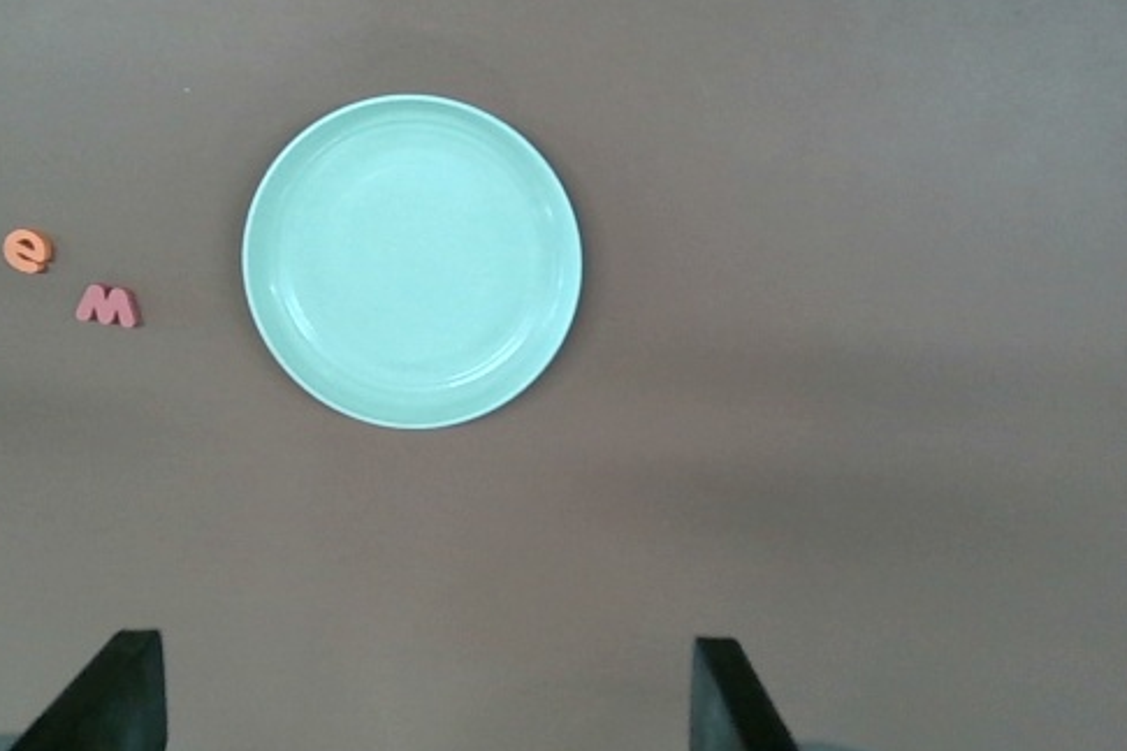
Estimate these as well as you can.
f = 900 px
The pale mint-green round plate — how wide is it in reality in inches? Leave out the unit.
7.9
